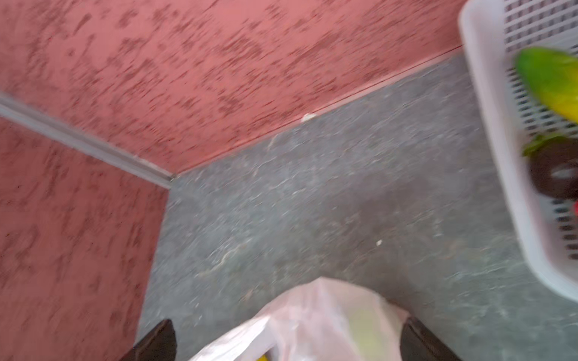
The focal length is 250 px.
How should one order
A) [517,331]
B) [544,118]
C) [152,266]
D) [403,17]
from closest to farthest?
[517,331] < [544,118] < [403,17] < [152,266]

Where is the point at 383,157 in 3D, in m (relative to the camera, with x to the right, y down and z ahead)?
(0.164, -0.037, 0.441)

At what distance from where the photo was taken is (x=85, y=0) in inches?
15.57

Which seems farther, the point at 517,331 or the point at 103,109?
the point at 103,109

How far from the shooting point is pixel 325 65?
1.614 feet

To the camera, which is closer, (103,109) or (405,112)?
(405,112)

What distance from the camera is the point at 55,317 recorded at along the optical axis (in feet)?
1.891

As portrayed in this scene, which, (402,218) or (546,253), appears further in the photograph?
(402,218)

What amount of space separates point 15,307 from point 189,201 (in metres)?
0.421

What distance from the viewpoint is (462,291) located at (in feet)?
1.020

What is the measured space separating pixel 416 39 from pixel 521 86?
0.561 feet

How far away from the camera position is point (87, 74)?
52.0 centimetres

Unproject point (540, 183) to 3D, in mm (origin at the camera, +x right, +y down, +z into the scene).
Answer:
(273, 4, 278)

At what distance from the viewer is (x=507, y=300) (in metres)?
0.286

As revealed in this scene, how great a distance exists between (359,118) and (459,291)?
318mm

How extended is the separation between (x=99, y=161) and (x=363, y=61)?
760mm

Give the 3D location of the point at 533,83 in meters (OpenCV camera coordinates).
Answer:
(0.299, -0.111, 0.318)

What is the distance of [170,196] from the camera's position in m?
0.820

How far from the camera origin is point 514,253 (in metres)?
0.298

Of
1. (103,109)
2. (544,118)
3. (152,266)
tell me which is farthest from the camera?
(152,266)

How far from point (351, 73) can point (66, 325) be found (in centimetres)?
85.3

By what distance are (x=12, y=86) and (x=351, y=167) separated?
0.753 m

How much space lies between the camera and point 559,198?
27.5 centimetres
